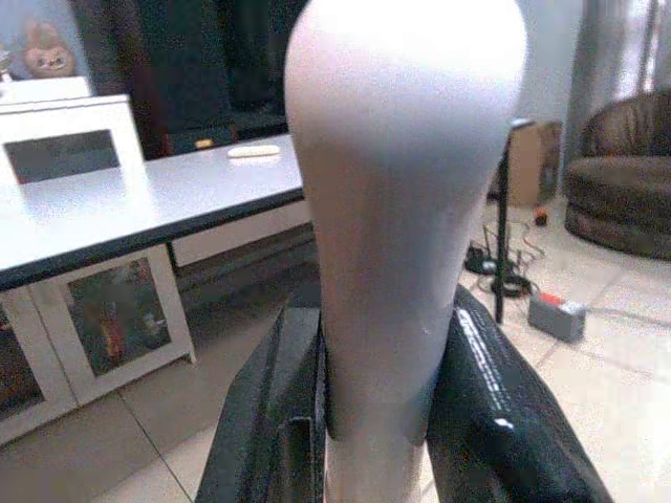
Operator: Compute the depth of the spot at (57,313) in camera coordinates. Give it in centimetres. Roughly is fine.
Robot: It's roughly 103 cm from the lens.
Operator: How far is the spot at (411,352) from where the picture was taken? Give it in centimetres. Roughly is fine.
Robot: It's 6 cm away.
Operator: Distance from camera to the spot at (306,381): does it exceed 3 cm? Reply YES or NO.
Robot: YES.
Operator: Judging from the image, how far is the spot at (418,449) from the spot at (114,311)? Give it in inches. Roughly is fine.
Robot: I'd say 48 in.
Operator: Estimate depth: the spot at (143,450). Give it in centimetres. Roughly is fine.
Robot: It's roughly 99 cm from the lens.
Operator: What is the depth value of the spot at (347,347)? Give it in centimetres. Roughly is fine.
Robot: The camera is 7 cm from the spot at (347,347).
